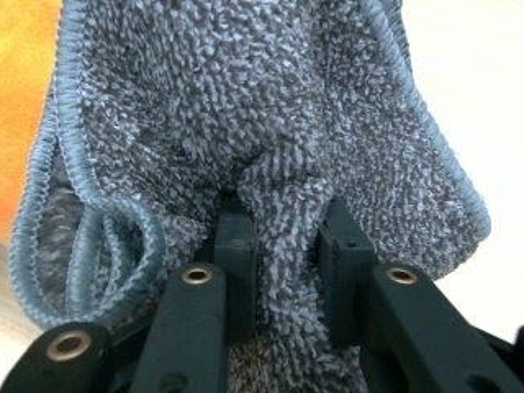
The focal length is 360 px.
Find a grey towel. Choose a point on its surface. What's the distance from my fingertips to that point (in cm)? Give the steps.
Where the fingertips would meet: pixel (274, 223), depth ≈ 11.2 cm
Grey towel: pixel (261, 105), depth ≈ 8.4 cm
Forward = object depth - fingertip depth = 8.4 - 11.2 = -2.8 cm
Right of the fingertips ≈ -0.5 cm
Down from the fingertips ≈ -3.0 cm
Straight-line distance = √(forward² + right² + down²) = √((-2.8)² + (-0.5)² + (-3.0)²) = 4.1 cm
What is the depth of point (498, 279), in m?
0.174
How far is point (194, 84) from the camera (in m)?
0.083
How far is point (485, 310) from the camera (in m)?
0.166
